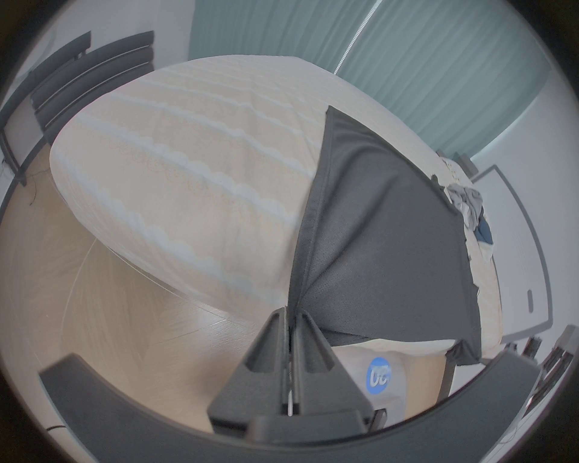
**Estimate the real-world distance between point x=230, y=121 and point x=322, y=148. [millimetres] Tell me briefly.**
The straight-line distance between point x=230, y=121 and point x=322, y=148 is 140mm.

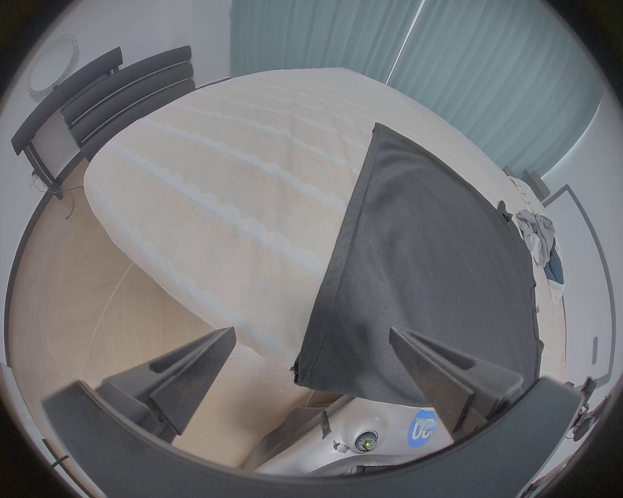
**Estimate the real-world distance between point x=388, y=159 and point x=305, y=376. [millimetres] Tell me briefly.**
The straight-line distance between point x=388, y=159 and point x=305, y=376 is 311mm.

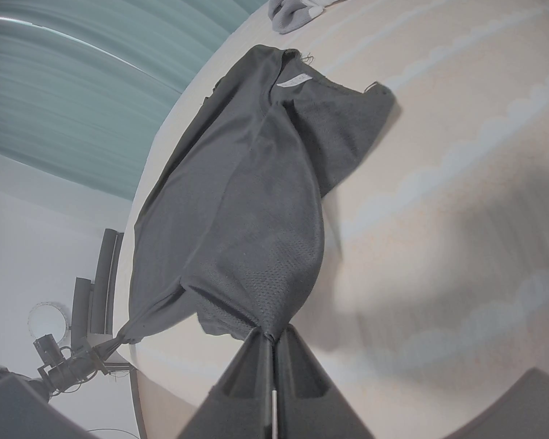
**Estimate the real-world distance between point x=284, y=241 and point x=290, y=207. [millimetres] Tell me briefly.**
The straight-line distance between point x=284, y=241 and point x=290, y=207 is 23mm.

